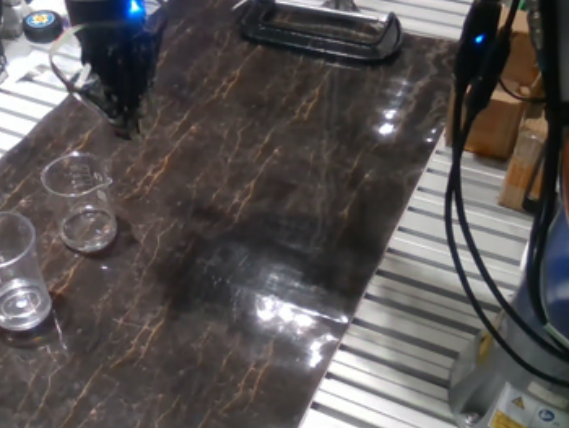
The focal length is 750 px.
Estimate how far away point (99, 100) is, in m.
0.763
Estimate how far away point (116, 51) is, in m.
0.756
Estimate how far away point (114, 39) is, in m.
0.722
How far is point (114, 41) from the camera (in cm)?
72.3
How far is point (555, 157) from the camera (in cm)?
51.9
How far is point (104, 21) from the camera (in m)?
0.708
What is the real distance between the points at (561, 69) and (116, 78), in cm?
43.5
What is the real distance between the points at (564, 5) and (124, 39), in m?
0.405
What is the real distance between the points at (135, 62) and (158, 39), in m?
0.045
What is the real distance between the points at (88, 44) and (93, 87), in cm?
4.2
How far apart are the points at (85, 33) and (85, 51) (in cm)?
2.0
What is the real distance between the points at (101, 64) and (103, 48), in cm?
1.6
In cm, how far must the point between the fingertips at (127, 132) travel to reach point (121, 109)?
4.8
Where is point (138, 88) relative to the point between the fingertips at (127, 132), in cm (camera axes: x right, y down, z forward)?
1.7, -4.1, -3.4
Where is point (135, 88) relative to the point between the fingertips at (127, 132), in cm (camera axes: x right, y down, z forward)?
1.4, -4.0, -3.9
